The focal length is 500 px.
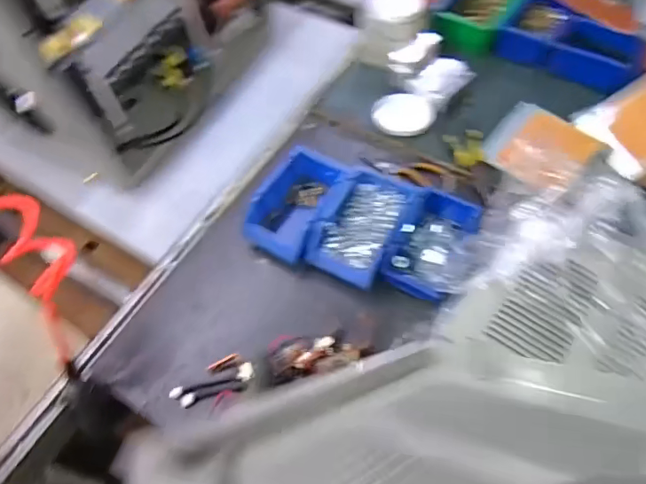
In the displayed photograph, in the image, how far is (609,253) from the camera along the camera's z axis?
25.06 inches

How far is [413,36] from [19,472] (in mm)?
994

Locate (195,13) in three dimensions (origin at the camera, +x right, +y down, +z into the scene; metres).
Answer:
(-0.253, -0.454, 0.995)

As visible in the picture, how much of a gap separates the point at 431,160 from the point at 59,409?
0.731m

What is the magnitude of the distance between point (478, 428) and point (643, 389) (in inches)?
10.41

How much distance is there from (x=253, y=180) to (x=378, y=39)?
37.5cm

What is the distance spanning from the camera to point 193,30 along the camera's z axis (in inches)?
39.77

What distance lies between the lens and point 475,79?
993 millimetres

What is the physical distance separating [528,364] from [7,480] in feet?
2.425

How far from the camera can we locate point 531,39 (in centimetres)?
96.1

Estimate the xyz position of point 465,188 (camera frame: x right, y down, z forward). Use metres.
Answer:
(0.247, -0.093, 0.880)

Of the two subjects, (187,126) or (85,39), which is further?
(187,126)

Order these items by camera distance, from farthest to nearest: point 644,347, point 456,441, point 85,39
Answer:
point 85,39, point 644,347, point 456,441

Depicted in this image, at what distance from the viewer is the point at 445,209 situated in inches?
32.18

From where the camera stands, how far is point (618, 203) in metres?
0.630

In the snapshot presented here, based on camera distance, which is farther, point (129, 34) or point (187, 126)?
point (187, 126)

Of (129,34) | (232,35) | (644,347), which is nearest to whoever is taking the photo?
(644,347)

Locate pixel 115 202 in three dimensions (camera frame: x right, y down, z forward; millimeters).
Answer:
(-382, -73, 921)

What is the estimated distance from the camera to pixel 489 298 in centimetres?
68.4

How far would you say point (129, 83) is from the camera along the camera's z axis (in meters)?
1.008

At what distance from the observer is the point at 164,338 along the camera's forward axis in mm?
795

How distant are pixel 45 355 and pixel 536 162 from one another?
2.686 ft

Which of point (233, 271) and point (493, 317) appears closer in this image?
point (493, 317)
